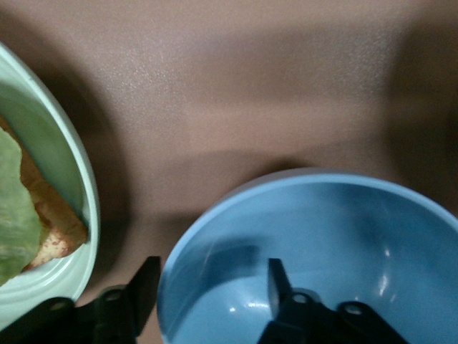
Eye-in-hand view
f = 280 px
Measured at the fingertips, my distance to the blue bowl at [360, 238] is 9 cm.
